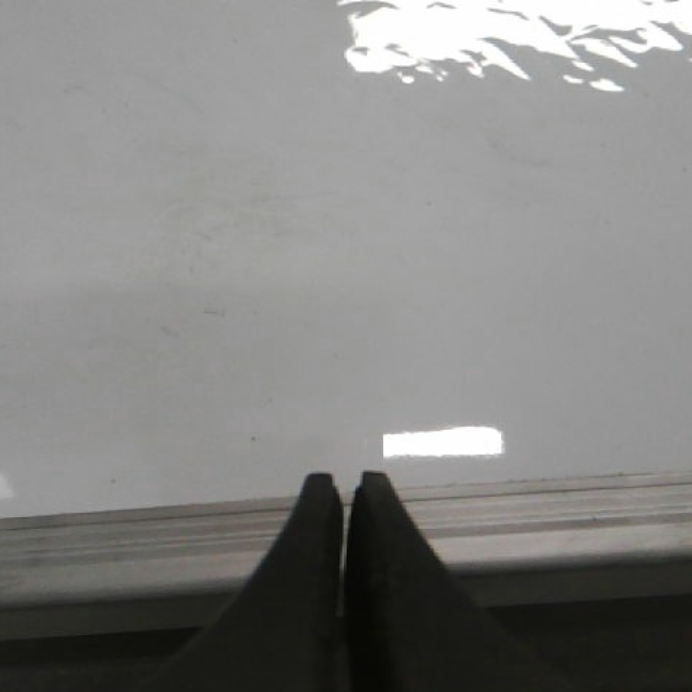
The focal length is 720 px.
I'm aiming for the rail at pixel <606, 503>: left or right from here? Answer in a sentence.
To center on the rail at pixel <606, 503>, the arm must translate right.

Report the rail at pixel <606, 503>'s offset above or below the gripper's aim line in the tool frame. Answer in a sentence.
For the arm to point straight at the rail at pixel <606, 503>, its up/down shift in gripper coordinates is 1.2 inches down.

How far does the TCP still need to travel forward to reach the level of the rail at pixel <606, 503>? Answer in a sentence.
In the pointing direction, the distance still to close between the jaws and the rail at pixel <606, 503> is 2.0 inches.

